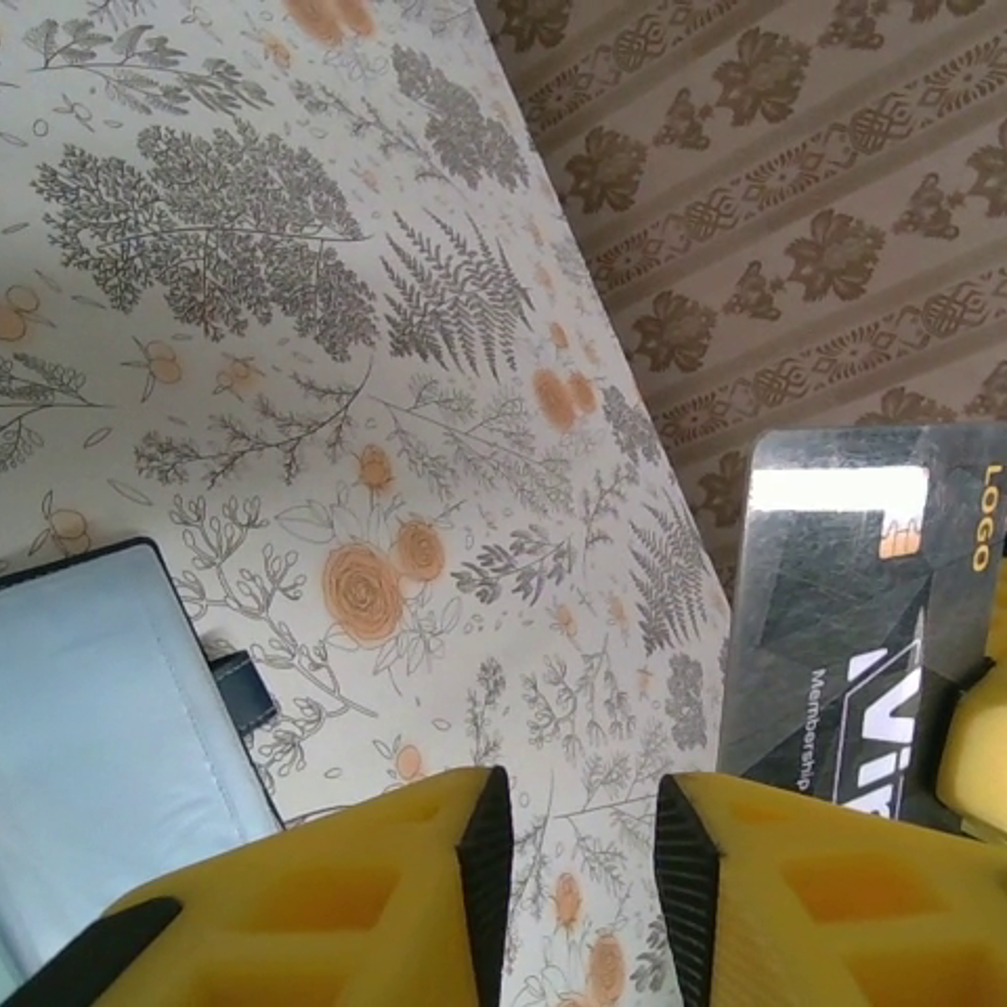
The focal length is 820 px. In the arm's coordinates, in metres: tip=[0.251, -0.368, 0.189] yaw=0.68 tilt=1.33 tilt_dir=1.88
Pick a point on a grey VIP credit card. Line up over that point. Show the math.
Grey VIP credit card: pixel (871, 523)
Where the gripper would land: (608, 803)
Gap right in the picture ≈ 0.002 m
Gap up in the picture ≈ 0.026 m
Picture right, in the arm's axes = (cos(yaw), sin(yaw)) = (cos(0.68), sin(0.68)) = (0.778, 0.629)
Picture up, in the arm's axes = (-sin(yaw), cos(yaw)) = (-0.629, 0.778)
Move = gap right × picture right + gap up × picture up = 0.002 × (0.778, 0.629) + 0.026 × (-0.629, 0.778) = (-0.015, 0.021) m
Target = tip + move = (0.251, -0.368) + (-0.015, 0.021) = (0.236, -0.347) m
Distance to move = √((-0.015)² + 0.021²) = 0.026 m
Lined up to begin with (within 0.02 m)? 0.026 ≥ 0.02, so no
